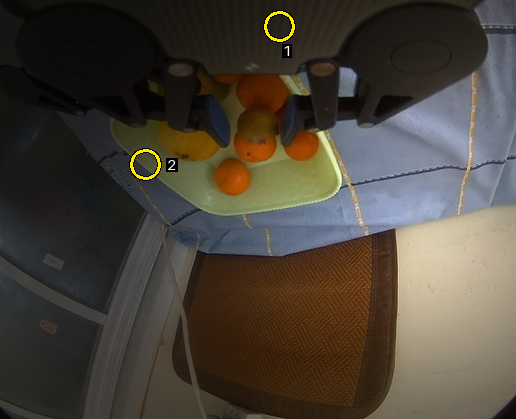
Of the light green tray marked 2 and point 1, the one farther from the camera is the light green tray marked 2.
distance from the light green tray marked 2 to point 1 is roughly 22.1 cm
